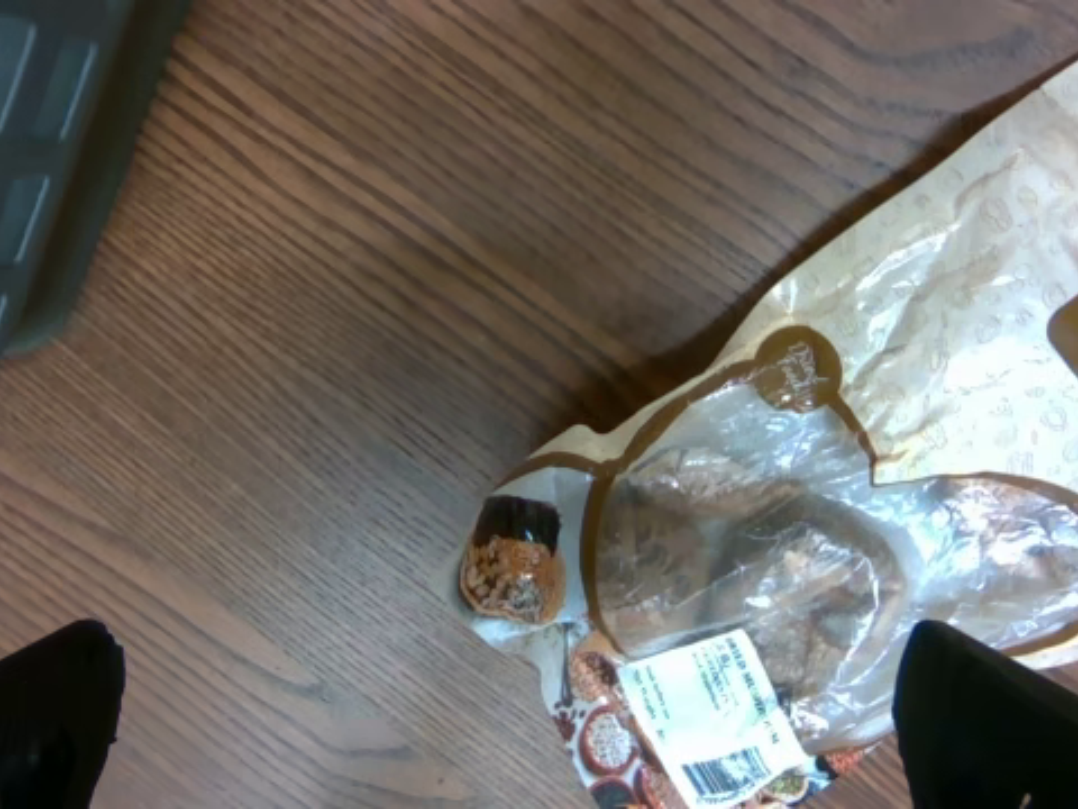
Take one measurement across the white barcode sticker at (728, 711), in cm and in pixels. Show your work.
Actual size: about 3.8 cm
Opposite edges: (655, 747), (772, 690)
Size in pixels = sqrt((772 - 655)^2 + (747 - 690)^2) = 130 px
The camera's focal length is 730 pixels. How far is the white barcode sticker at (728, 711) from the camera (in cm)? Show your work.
Distance = focal length * actual size / size in pixels = 730 * 3.8 / 130 = 21.3 cm
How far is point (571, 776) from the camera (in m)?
0.255
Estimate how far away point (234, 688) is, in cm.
27.6
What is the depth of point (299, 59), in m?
0.221
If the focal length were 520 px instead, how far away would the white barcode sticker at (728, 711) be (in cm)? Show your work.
Distance = focal length * actual size / size in pixels = 520 * 3.8 / 130 = 15.2 cm
